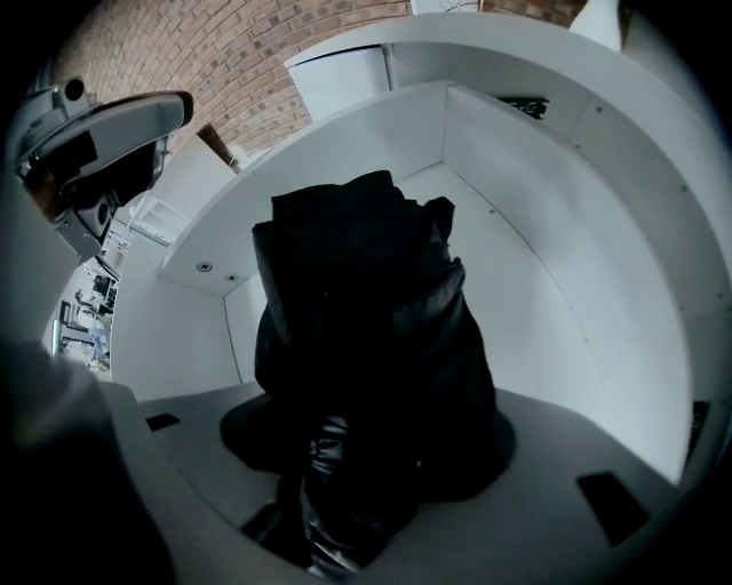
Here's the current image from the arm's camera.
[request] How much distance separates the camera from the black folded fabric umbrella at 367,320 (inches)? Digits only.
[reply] 3.2
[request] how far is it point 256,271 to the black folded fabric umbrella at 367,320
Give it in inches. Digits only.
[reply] 6.0
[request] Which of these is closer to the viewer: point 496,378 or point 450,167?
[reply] point 496,378
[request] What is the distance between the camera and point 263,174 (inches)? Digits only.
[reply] 3.7
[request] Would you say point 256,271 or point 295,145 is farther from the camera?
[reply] point 256,271
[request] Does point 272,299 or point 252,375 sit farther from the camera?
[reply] point 252,375
